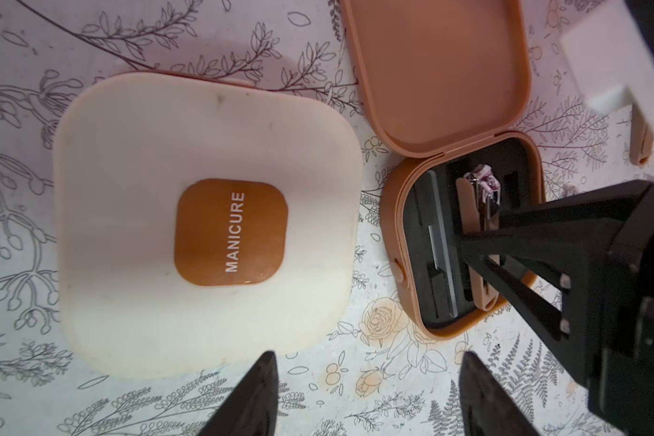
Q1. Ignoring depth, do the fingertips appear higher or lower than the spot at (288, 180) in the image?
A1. Lower.

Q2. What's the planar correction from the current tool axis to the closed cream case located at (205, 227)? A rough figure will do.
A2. 62 millimetres to the left and 21 millimetres up.

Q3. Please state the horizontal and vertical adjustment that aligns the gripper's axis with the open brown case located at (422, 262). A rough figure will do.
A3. 27 millimetres to the right and 28 millimetres down.

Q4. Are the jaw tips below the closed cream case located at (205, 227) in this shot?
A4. Yep.

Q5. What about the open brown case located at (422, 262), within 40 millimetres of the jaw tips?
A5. Nope.

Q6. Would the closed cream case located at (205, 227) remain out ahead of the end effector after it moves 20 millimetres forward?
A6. Yep.

